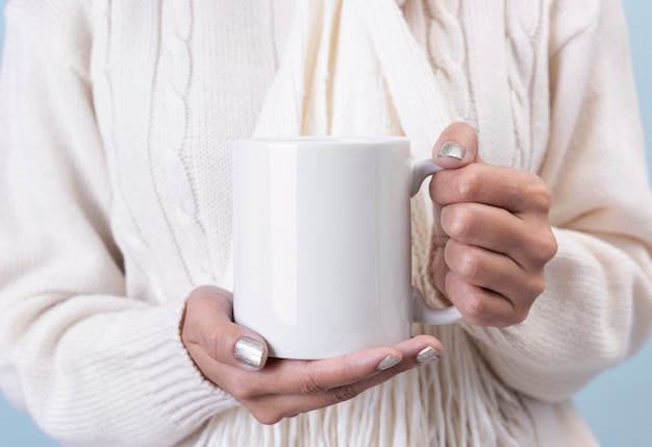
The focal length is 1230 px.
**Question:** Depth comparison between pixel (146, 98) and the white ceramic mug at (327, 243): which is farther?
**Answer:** I'd go with pixel (146, 98).

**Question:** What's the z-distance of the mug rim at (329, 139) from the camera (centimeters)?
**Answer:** It's 58 centimeters away.

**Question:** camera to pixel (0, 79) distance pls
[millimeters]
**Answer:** About 796 millimeters from the camera.

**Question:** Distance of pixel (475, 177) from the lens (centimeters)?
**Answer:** That's 56 centimeters.

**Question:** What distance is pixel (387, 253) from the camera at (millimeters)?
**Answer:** Its depth is about 558 millimeters.

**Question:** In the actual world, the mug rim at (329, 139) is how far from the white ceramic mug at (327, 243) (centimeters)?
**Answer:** Looks like 6 centimeters.

